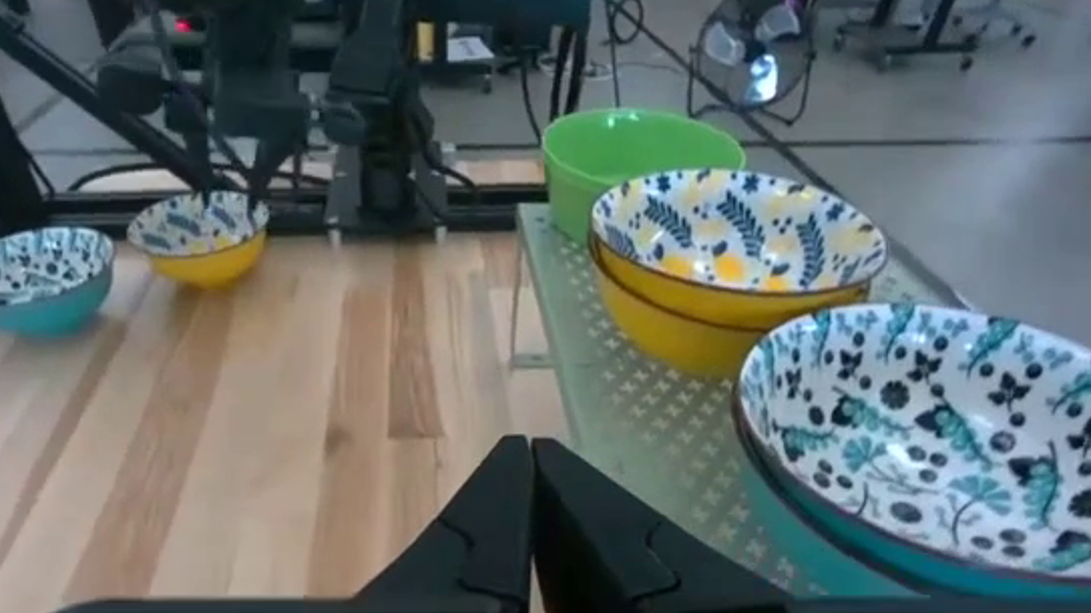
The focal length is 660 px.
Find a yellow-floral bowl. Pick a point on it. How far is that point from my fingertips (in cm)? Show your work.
Where the fingertips would meet: pixel (533, 465), depth ≈ 10.9 cm
Yellow-floral bowl: pixel (197, 236), depth ≈ 62.3 cm
Forward = object depth − fingertip depth = 62.3 − 10.9 = 51.4 cm
Right of the fingertips ≈ -27.0 cm
Down from the fingertips ≈ -13.0 cm
Straight-line distance = √(forward² + right² + down²) = √(51.4² + (-27.0)² + (-13.0)²) = 59.5 cm
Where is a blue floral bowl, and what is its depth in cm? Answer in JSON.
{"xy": [11, 288], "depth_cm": 54.2}
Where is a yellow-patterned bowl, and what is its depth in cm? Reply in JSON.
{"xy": [698, 346], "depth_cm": 26.8}
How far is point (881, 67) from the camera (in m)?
3.847
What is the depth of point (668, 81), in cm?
346.2
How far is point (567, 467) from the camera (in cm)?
9.3
